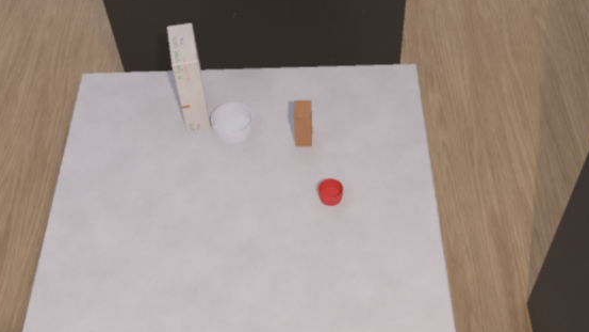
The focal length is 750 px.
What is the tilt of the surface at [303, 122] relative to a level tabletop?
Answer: 89 degrees.
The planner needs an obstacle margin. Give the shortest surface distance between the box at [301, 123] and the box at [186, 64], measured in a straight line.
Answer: 13.3 centimeters.
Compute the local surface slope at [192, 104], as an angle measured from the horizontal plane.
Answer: 90 degrees.
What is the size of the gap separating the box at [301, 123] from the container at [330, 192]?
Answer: 8.2 centimeters.
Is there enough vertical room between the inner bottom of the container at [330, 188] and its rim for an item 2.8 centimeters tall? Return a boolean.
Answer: False
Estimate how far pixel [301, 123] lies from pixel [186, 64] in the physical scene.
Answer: 18.3 centimeters.
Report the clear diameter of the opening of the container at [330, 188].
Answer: 3.4 centimeters.
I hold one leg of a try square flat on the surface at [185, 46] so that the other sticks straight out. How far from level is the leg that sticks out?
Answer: 90 degrees.
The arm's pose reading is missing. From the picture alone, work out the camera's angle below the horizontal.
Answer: 50 degrees.
